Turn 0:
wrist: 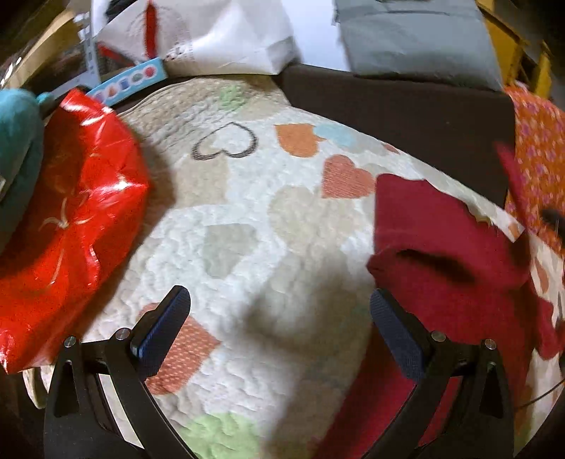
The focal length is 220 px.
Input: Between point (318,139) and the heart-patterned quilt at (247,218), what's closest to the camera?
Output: The heart-patterned quilt at (247,218), I think.
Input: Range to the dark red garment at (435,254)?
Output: Depth: 23.9 centimeters.
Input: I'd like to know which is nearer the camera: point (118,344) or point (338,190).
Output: Point (118,344) is in front.
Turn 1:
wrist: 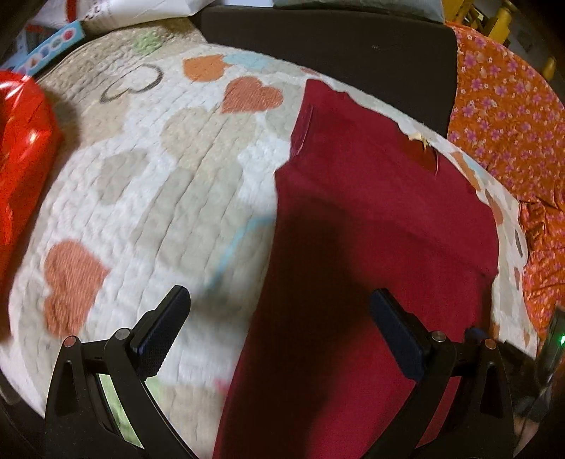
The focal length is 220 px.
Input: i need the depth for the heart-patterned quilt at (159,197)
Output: 18.5 centimeters.
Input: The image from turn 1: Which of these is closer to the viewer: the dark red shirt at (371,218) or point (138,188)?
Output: That's point (138,188).
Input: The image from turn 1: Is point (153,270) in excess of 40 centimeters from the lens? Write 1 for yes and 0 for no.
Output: 0
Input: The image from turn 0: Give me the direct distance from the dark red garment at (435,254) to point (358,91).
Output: roughly 38.3 centimeters
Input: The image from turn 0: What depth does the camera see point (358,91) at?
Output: About 39.3 centimeters.
